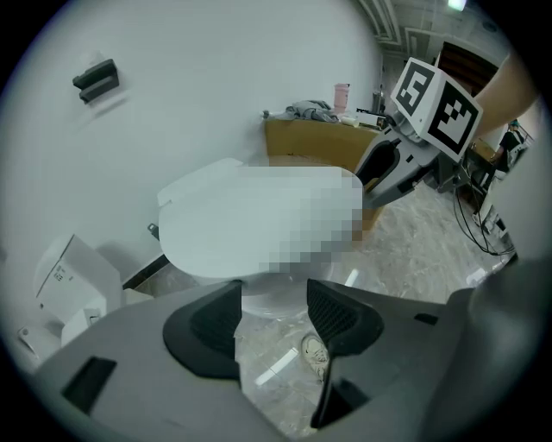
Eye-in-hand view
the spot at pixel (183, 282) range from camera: 0.656 meters.
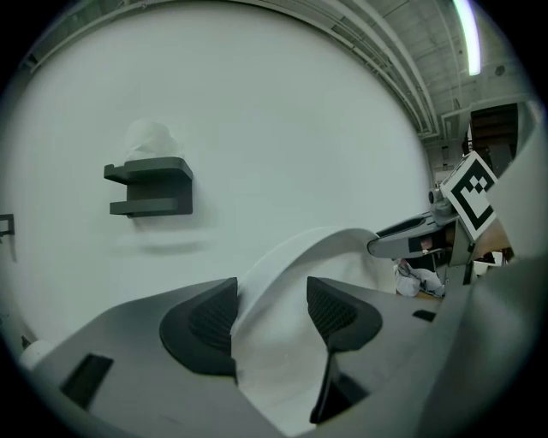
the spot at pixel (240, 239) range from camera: 0.315 meters.
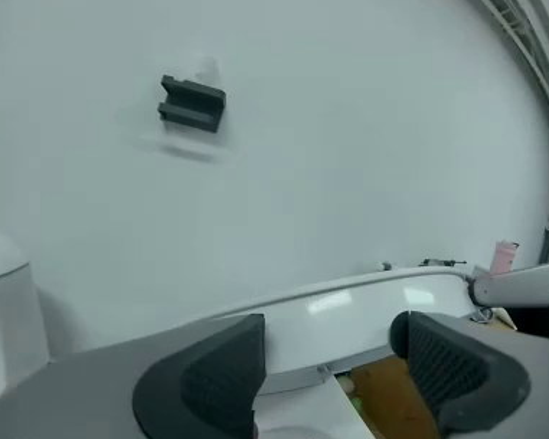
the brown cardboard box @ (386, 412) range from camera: 0.604 meters.
